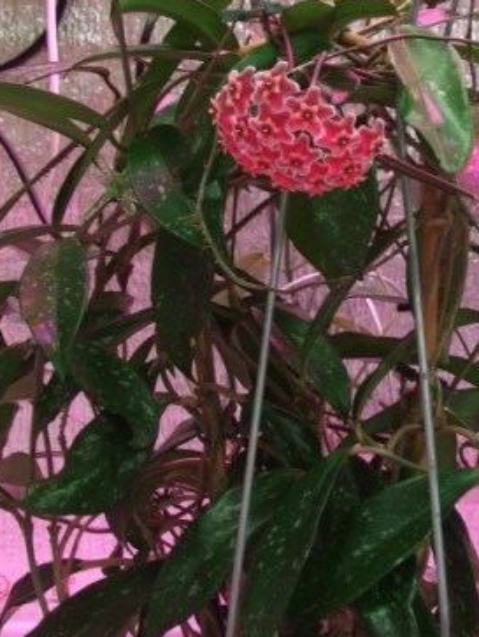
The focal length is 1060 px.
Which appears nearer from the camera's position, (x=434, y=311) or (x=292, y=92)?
(x=292, y=92)

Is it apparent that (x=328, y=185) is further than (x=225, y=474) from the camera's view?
No

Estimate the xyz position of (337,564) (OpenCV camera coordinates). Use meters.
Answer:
(0.05, 0.11, 0.50)

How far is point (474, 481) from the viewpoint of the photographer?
1.56ft

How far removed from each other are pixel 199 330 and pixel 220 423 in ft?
0.23

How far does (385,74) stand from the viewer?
476 millimetres

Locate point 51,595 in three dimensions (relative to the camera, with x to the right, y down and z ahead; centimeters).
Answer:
(-16, 23, 95)

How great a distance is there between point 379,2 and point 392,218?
15.3 inches

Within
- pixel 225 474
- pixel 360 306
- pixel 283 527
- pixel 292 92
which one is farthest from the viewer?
pixel 360 306

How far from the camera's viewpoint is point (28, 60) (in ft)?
3.26

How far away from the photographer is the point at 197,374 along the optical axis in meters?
0.59

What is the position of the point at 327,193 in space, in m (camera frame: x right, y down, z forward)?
(0.04, -0.06, 0.50)

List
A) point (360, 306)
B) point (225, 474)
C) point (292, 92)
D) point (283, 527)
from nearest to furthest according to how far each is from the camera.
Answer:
point (292, 92), point (283, 527), point (225, 474), point (360, 306)

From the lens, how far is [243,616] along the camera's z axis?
513 mm

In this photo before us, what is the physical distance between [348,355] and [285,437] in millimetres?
84

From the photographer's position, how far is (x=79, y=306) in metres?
0.51

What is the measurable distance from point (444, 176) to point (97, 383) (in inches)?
8.0

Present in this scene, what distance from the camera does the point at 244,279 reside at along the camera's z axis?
492mm

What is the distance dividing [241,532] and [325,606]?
0.22 ft

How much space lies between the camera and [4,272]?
1047 millimetres

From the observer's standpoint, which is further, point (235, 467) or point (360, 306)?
point (360, 306)

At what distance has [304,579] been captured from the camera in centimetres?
51

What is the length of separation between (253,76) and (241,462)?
0.27 meters
